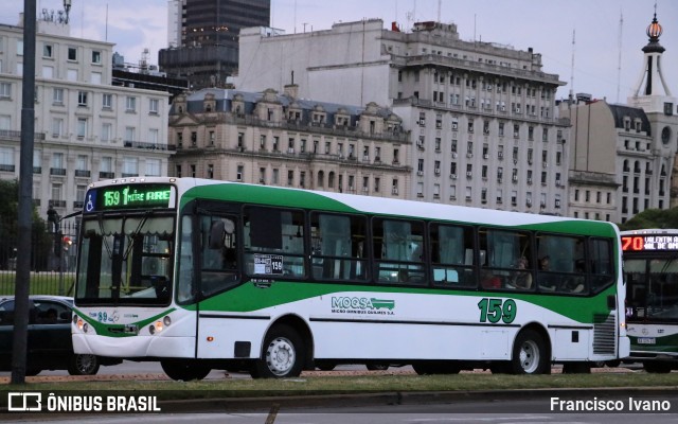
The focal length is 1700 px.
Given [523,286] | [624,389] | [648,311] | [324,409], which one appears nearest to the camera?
[324,409]

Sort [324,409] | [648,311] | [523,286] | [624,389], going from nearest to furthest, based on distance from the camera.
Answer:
[324,409]
[624,389]
[523,286]
[648,311]

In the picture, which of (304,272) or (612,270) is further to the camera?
(612,270)

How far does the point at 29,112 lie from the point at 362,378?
7264 millimetres

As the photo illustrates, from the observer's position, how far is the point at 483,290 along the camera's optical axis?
1204 inches

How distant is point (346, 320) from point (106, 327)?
4265 mm

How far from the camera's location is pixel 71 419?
64.6 ft

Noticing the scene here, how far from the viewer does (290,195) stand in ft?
89.1

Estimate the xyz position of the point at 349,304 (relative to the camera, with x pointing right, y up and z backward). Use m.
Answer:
(0.17, -1.52, -27.92)

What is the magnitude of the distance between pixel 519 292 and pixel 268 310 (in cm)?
661

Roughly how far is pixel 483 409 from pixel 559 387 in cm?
373

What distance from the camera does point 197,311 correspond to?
25.4m

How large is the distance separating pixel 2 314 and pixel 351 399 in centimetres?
967

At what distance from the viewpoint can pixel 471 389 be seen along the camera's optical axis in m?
25.3

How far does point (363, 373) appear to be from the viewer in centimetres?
3139

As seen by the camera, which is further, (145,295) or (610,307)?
(610,307)

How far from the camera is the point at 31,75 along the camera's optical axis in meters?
22.6

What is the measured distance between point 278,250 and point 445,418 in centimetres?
630

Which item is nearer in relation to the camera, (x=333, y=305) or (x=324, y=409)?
(x=324, y=409)

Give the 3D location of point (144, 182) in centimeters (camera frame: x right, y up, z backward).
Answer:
(-297, 45, -2594)

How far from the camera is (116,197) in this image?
1038 inches

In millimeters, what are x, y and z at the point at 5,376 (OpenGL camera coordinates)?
(-5591, -2764, -28484)

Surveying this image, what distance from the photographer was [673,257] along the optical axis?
37.5 m
